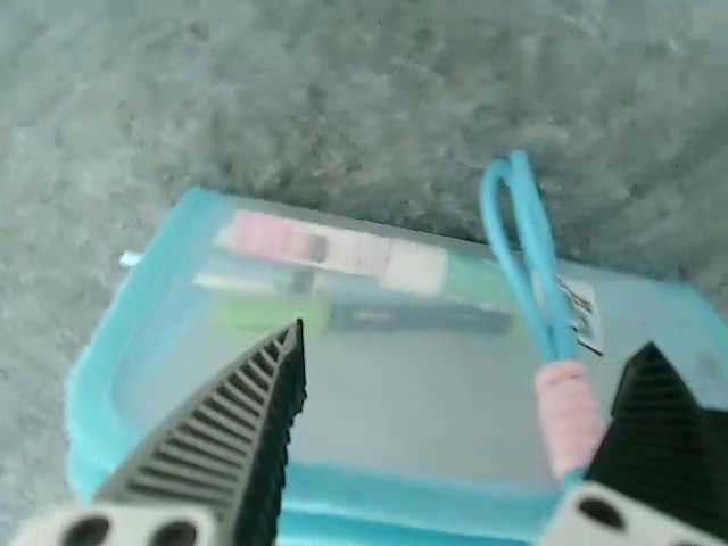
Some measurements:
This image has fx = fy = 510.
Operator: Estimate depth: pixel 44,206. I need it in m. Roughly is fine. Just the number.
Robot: 0.22
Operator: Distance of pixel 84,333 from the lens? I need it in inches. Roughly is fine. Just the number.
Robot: 9
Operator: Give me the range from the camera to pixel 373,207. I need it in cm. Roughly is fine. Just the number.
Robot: 21
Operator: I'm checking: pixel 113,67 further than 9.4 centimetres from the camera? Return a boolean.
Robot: true
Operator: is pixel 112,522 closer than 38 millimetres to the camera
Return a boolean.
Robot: false
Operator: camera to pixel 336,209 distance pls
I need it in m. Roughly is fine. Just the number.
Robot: 0.21
